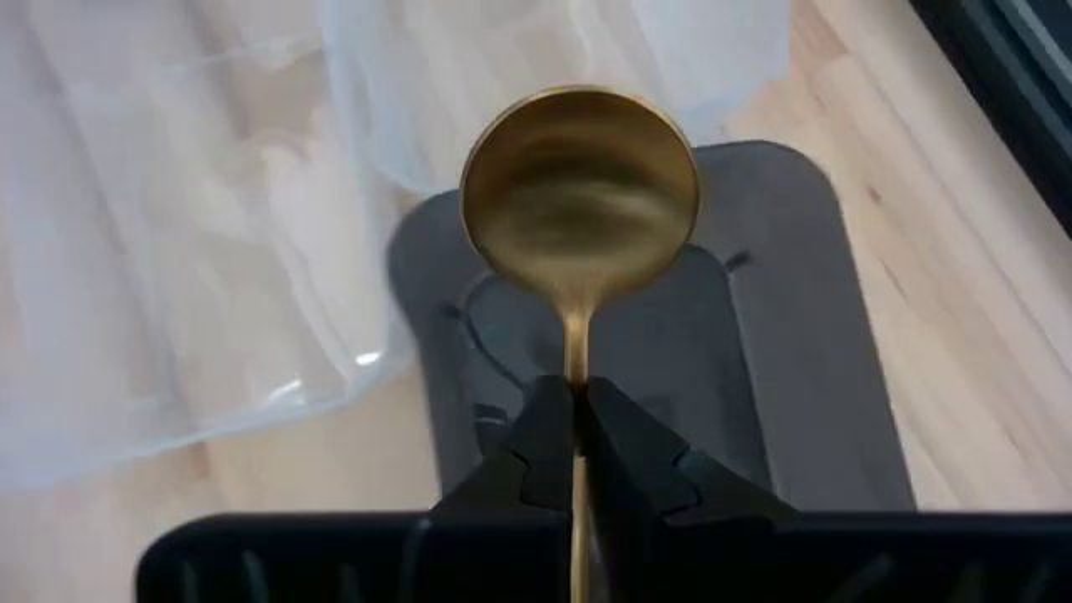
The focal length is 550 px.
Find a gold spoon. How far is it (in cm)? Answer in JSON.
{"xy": [578, 176], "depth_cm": 9.4}
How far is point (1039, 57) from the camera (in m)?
0.235
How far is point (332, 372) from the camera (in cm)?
24.4
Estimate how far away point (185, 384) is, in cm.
24.7
